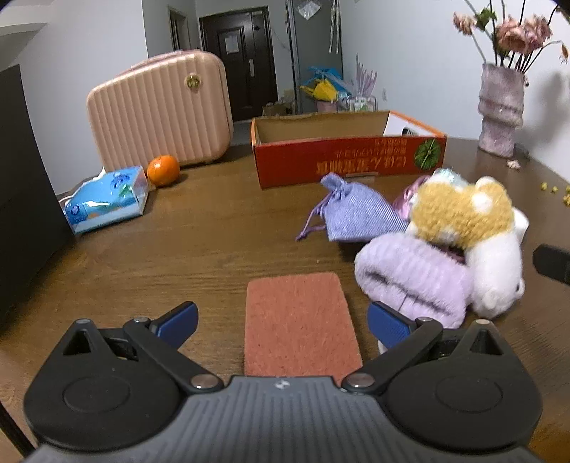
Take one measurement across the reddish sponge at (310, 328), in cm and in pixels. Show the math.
Physical span ≈ 6.9 cm
Edges: (244, 328), (354, 328)
Span in the image = 354 - 244 = 110 px
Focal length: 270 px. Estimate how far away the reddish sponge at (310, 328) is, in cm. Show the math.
Distance from the camera = focal length · physical span / span in the image = 270 · 6.9 / 110 = 16.9 cm
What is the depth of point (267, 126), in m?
0.542
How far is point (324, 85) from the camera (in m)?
2.250
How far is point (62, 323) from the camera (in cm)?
20.5
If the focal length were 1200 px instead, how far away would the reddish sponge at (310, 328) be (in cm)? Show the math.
Distance from the camera = focal length · physical span / span in the image = 1200 · 6.9 / 110 = 75.3 cm
